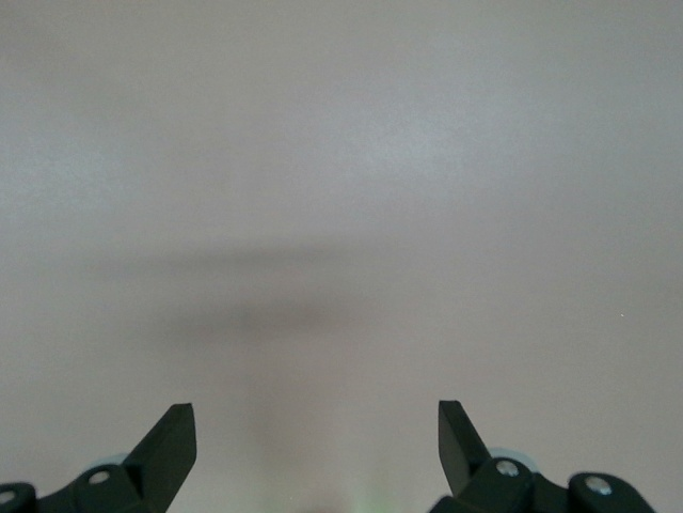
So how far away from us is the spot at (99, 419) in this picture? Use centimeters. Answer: It's roughly 67.4 centimeters from the lens.
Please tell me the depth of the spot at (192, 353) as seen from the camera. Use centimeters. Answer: 65.0 centimeters or so.
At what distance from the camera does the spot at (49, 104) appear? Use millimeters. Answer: I'd say 591 millimeters.
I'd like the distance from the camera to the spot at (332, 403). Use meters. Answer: I'd say 0.658 meters.
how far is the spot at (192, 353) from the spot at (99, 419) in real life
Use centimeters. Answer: It's about 20.1 centimeters.
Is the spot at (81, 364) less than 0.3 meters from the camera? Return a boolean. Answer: False
